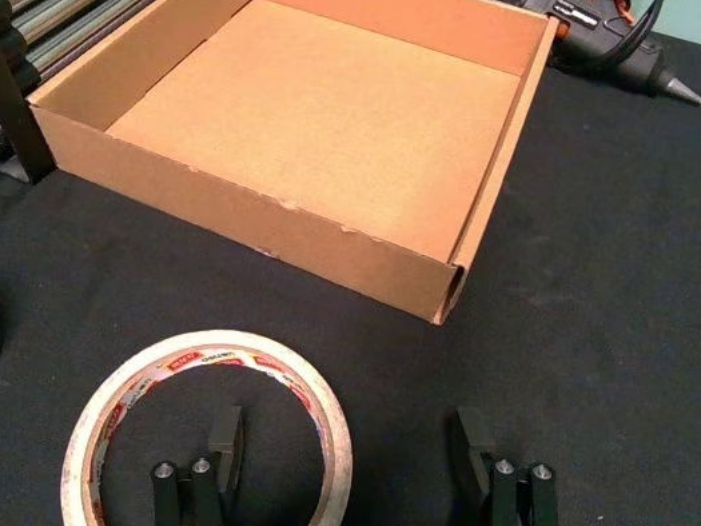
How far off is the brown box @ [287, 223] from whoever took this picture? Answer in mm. About 206 millimeters from the camera.
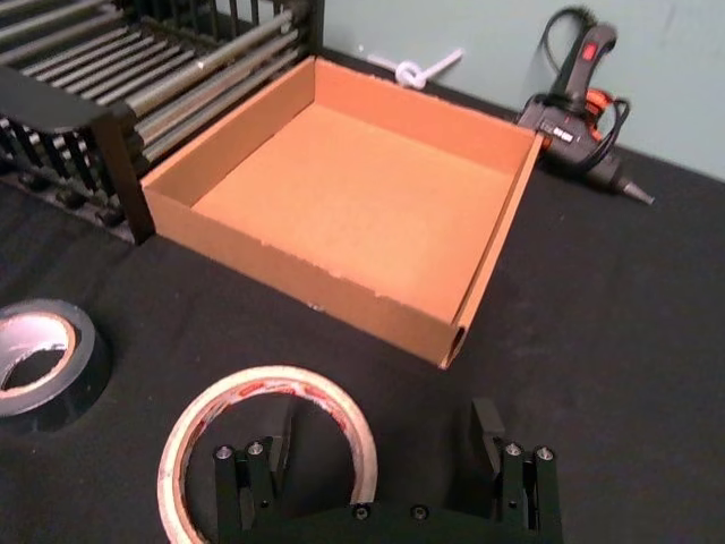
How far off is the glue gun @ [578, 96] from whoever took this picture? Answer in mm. About 341 millimeters from the camera.
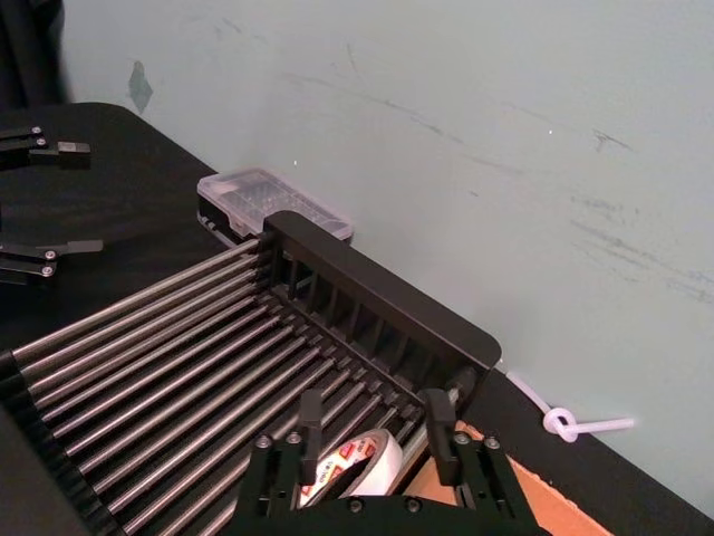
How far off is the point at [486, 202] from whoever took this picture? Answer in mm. About 354 millimeters from the camera.
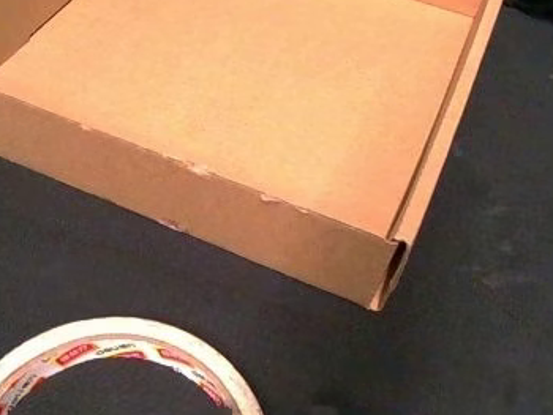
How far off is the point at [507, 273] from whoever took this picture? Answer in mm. About 231 millimeters from the camera.
